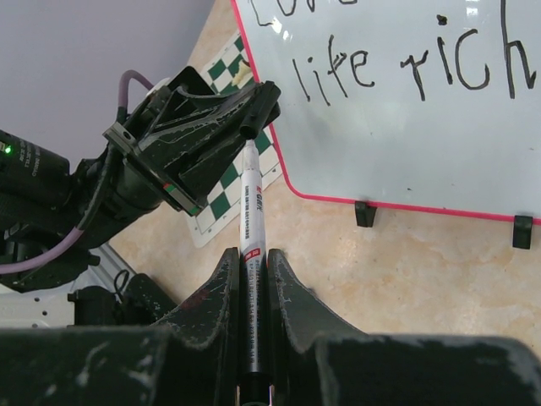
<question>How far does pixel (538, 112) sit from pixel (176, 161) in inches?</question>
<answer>10.3 inches</answer>
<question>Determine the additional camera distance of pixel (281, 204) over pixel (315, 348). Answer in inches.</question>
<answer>19.1 inches</answer>
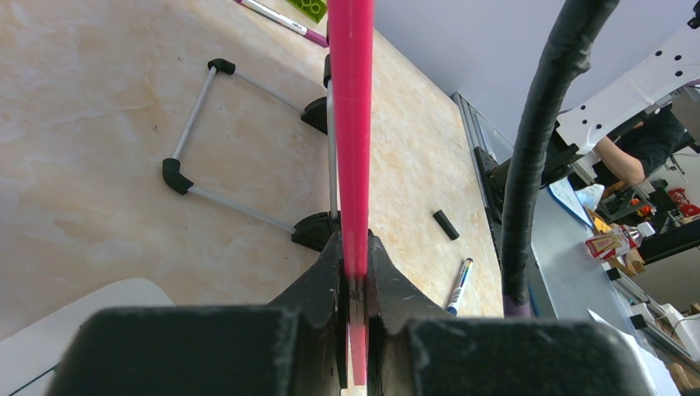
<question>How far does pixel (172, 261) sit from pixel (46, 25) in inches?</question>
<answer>7.2 inches</answer>
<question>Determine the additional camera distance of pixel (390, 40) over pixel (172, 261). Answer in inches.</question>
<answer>22.8 inches</answer>
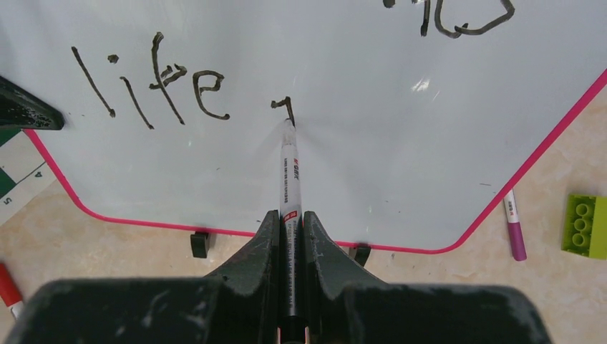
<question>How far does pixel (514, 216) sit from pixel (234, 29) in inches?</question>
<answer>13.0 inches</answer>
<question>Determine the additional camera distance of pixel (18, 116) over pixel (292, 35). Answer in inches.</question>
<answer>1.4 inches</answer>
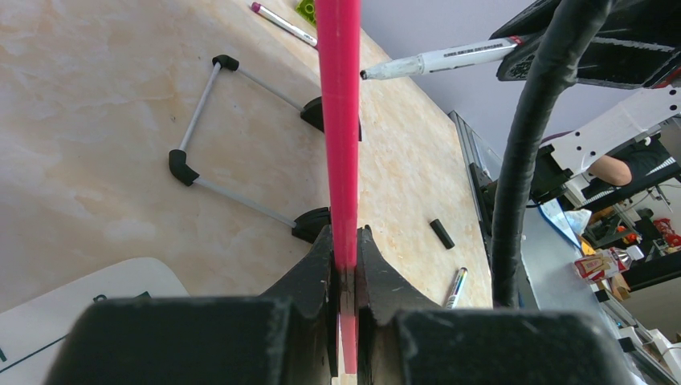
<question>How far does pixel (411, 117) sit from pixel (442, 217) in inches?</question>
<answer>9.0 inches</answer>
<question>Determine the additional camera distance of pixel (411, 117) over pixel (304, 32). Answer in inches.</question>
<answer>6.2 inches</answer>
